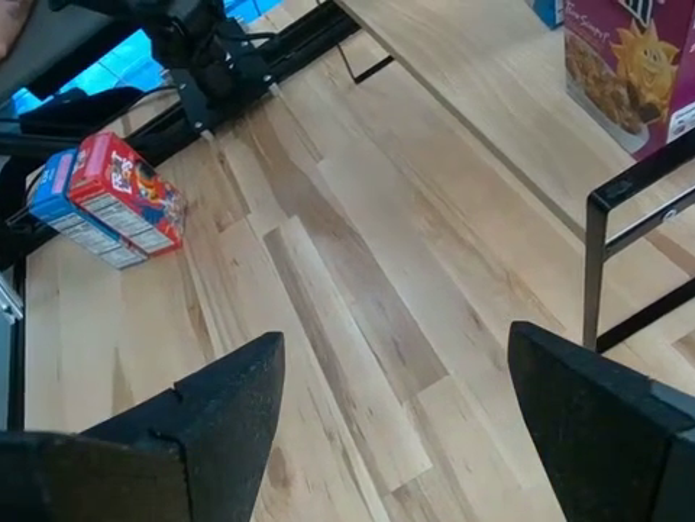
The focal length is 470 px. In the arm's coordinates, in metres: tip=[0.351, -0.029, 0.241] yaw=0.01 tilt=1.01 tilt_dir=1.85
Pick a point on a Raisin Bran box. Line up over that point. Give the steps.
Raisin Bran box: pixel (668, 58)
Where the gripper would land: (516, 491)
Error right in the image ≈ 0.095 m
Error up in the image ≈ 0.104 m
Image right, in the arm's axes = (cos(yaw), sin(yaw)) = (cos(0.01), sin(0.01)) = (1.000, 0.010)
Image up, in the arm's axes = (-sin(yaw), cos(yaw)) = (-0.010, 1.000)
Move = error right · image right + error up · image up = 0.095 · (1.000, 0.010) + 0.104 · (-0.010, 1.000) = (0.094, 0.105) m
Goal = tip + move = (0.351, -0.029) + (0.094, 0.105) = (0.445, 0.076) m
Distance to move = √(0.094² + 0.105²) = 0.141 m
Lined up before moving (within 0.02 m)? 0.141 ≥ 0.02, so no
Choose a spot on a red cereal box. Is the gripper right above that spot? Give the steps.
Red cereal box: pixel (118, 189)
Where the gripper would land: (516, 491)
Error right in the image ≈ -0.319 m
Error up in the image ≈ 0.274 m
Image right, in the arm's axes = (cos(yaw), sin(yaw)) = (cos(0.01), sin(0.01)) = (1.000, 0.010)
Image up, in the arm's axes = (-sin(yaw), cos(yaw)) = (-0.010, 1.000)
Move = error right · image right + error up · image up = -0.319 · (1.000, 0.010) + 0.274 · (-0.010, 1.000) = (-0.322, 0.271) m
Goal = tip + move = (0.351, -0.029) + (-0.322, 0.271) = (0.029, 0.242) m
Distance to move = √((-0.322)² + 0.271²) = 0.421 m
Lined up (within 0.02 m)? 0.421 ≥ 0.02, so no
